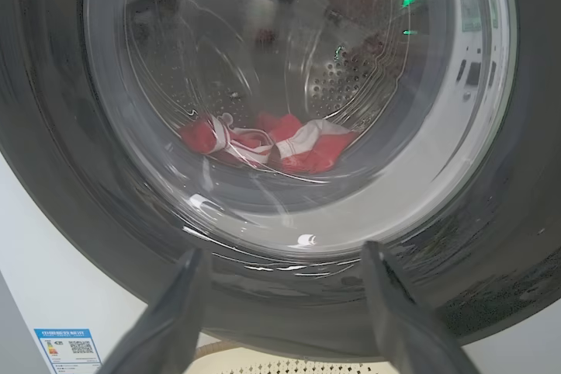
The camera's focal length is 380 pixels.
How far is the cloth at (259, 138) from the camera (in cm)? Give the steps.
Physical size ~ 17.4 cm
Edges: (184, 126), (341, 151)
Apparent size = sqrt((341 - 184)**2 + (151 - 126)**2) = 159 px
Distance from the camera = focal length * physical size / apparent size = 380 * 17.4 / 159 = 41.6 cm
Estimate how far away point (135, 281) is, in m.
0.37
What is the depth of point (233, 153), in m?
0.43
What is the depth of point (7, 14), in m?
0.25
